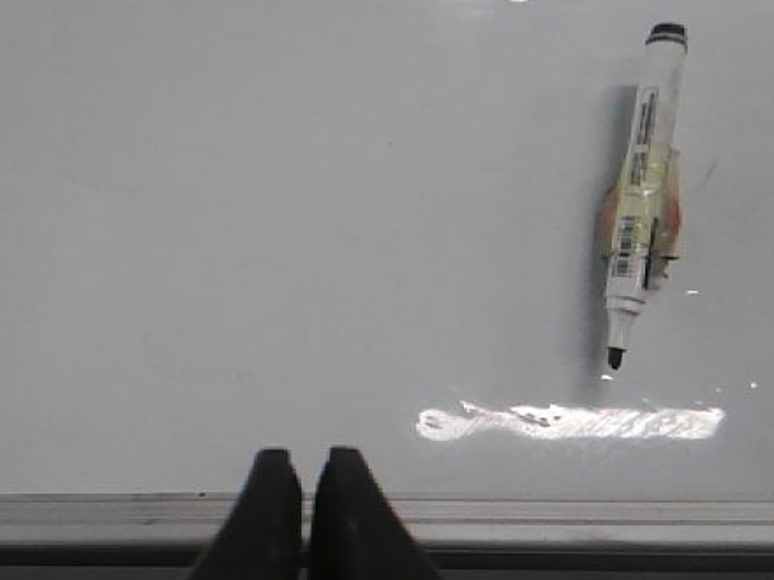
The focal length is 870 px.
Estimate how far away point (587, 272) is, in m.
0.341
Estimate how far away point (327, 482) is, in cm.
10.3
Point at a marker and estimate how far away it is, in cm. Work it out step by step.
Position in the image: (642, 207)
Edge pixels: (637, 315), (648, 37)
Size in the image = √((648 − 637)² + (315 − 37)²) = 278 px
Real size ≈ 10.9 cm
Distance from the camera = focal length × real size ÷ size in the image = 870 × 10.9 ÷ 278 = 34.1 cm
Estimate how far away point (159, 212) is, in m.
0.359
